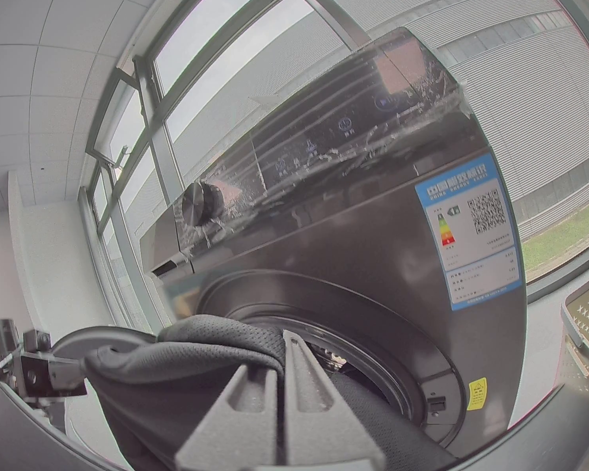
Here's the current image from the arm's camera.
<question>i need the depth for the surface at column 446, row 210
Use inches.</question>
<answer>Roughly 5.2 inches.</answer>
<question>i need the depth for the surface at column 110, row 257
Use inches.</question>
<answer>Roughly 102.6 inches.</answer>
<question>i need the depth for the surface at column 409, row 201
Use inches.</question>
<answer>Roughly 5.7 inches.</answer>
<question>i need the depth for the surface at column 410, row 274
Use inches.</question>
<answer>Roughly 6.2 inches.</answer>
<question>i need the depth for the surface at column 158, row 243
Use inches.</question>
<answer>Roughly 13.1 inches.</answer>
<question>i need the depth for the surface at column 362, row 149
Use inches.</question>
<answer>Roughly 5.5 inches.</answer>
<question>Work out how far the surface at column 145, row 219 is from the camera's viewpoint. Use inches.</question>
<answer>70.6 inches.</answer>
